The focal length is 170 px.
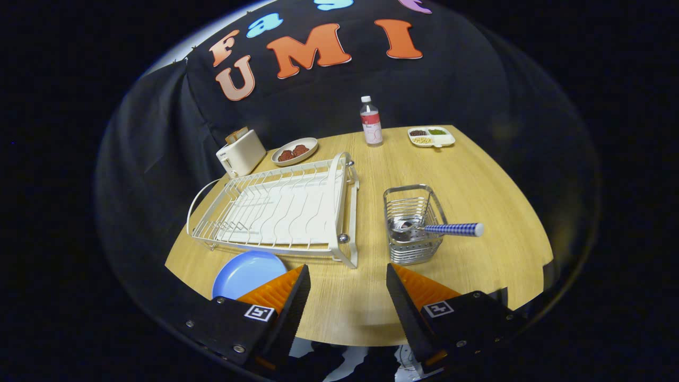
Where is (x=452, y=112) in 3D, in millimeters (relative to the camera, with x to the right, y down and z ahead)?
(460, -418, 550)

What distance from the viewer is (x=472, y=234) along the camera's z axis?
4.35 inches

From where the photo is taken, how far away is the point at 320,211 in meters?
0.361

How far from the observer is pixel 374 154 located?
1.656 feet

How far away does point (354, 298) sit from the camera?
209 mm

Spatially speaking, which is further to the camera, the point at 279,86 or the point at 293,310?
the point at 279,86

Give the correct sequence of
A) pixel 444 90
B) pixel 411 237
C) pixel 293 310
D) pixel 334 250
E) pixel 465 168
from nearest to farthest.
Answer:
pixel 293 310 < pixel 334 250 < pixel 411 237 < pixel 465 168 < pixel 444 90

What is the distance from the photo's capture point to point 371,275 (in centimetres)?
23.2

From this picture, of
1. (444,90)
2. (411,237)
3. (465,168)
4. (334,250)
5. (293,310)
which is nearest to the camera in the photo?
(293,310)

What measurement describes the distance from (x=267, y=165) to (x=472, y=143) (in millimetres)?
768

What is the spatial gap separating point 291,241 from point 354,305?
0.168m

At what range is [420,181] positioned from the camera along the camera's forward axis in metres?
0.373

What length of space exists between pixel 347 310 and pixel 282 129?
2.841 feet

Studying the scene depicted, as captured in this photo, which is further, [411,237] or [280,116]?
[280,116]

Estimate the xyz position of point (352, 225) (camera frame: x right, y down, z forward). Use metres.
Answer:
(0.014, 0.057, 0.310)

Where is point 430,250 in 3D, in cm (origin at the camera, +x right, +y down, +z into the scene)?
(10.9, 7.6, 19.4)

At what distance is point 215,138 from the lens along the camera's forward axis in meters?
0.802

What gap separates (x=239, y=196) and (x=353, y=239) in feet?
1.354

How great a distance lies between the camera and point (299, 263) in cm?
27.5

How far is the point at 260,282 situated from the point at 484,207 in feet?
1.506

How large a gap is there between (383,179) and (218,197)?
1.485 ft

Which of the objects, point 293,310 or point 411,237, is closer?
point 293,310

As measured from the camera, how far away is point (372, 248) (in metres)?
0.271
